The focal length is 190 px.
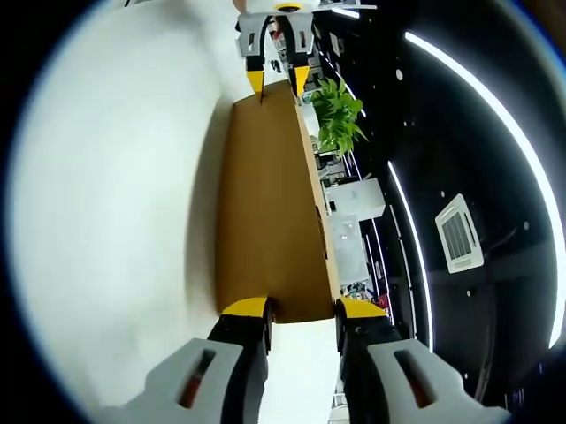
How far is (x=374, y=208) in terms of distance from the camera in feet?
17.515

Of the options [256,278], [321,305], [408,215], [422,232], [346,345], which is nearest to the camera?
[346,345]

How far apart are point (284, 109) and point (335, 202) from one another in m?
5.418

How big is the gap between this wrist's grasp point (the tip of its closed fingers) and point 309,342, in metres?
0.329

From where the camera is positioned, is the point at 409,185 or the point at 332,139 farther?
the point at 409,185

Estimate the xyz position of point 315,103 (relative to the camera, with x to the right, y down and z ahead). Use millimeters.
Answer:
(75, -475, 688)

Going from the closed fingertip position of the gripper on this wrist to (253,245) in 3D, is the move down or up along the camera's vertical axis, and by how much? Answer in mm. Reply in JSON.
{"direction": "up", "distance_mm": 32}

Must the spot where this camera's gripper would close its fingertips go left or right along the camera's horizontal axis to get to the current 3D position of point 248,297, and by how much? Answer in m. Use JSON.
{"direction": "left", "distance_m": 0.048}

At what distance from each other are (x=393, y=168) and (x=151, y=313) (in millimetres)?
4628

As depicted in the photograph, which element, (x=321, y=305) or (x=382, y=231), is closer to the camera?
(x=321, y=305)

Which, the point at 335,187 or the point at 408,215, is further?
the point at 335,187

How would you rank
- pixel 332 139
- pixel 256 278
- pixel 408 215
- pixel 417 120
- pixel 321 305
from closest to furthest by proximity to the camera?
pixel 321 305 → pixel 256 278 → pixel 332 139 → pixel 417 120 → pixel 408 215

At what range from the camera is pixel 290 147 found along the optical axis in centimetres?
16.5

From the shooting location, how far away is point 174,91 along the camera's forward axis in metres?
0.118

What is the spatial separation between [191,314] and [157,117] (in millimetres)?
155

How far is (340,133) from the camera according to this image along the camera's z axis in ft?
2.410

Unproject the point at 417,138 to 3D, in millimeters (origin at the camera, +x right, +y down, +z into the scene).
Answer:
(2074, -1331, 2521)

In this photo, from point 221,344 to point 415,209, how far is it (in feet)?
13.414

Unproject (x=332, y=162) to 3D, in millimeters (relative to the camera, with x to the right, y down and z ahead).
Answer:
(1090, -1640, 5509)

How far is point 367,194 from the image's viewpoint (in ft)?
17.469

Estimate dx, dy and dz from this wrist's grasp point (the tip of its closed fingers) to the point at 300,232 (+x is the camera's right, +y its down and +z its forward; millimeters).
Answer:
(-9, -43, 3)

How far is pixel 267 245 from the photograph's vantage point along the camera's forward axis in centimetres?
13.6

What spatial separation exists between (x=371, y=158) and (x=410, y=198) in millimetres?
2007

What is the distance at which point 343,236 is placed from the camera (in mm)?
1180

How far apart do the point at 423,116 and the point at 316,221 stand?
10.551 feet

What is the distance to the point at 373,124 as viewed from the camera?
13.678 feet

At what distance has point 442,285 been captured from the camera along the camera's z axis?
246.7 cm
